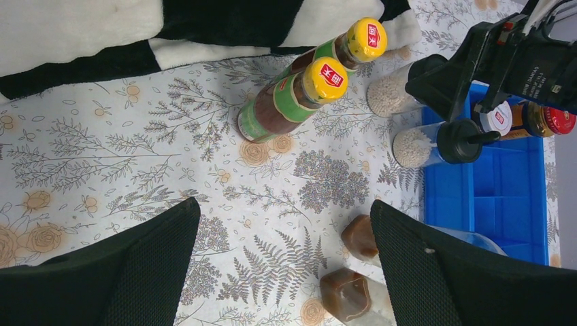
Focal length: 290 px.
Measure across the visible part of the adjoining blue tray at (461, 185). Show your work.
Actual size ≈ 20.9 cm
Edges: (425, 204), (546, 200)
Size in pixels = √((546 − 425)² + (204 − 200)²) = 121 px
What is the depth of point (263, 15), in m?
0.31
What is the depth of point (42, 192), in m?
0.29
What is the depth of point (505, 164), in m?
0.55
